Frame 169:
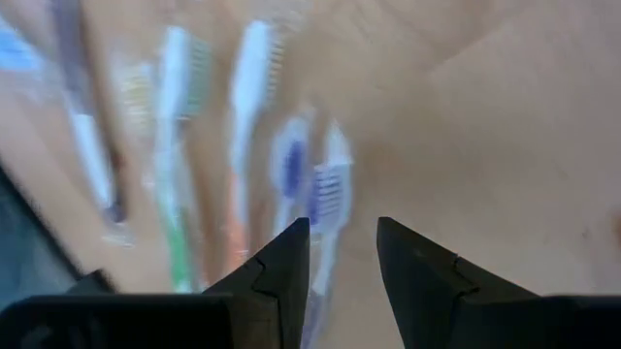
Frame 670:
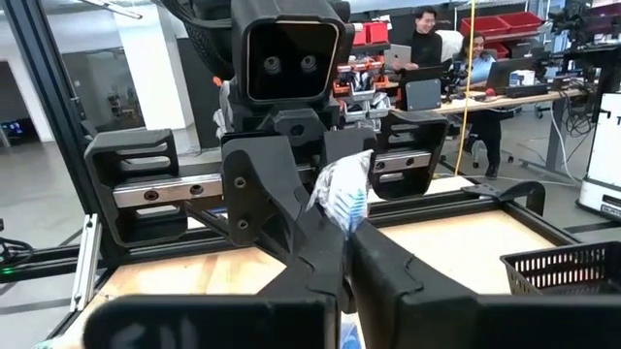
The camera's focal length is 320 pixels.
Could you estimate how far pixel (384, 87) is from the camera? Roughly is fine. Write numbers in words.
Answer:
Two hundred twelve centimetres
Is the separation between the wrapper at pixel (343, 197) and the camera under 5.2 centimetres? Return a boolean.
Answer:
False
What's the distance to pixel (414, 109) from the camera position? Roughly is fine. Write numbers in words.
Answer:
Two hundred eight centimetres
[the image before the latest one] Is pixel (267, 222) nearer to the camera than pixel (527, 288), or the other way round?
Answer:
Pixel (527, 288)
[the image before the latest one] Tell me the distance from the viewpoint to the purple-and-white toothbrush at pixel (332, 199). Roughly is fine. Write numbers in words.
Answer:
Thirteen centimetres
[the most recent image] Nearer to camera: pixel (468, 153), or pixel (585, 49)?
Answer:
Pixel (585, 49)
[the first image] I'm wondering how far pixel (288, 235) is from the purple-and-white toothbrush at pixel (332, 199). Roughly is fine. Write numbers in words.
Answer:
Five centimetres
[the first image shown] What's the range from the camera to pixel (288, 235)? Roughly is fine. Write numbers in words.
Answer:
Nine centimetres
